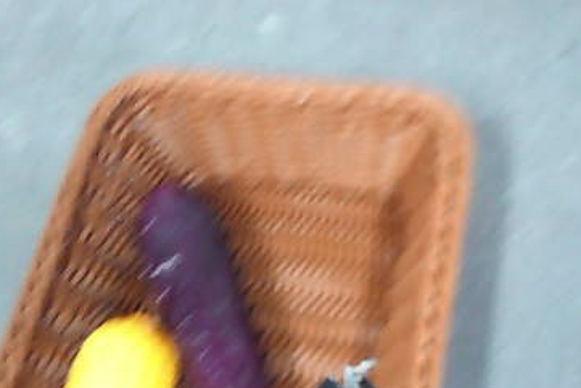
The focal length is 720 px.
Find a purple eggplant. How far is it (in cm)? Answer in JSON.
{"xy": [189, 271], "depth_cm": 34.0}
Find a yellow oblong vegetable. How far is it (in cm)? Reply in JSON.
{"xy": [124, 372], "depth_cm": 31.9}
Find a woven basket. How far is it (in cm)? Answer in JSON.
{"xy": [335, 184], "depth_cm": 39.7}
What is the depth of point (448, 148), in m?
0.336
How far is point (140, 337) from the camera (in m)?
0.327
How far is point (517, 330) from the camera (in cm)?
36.7
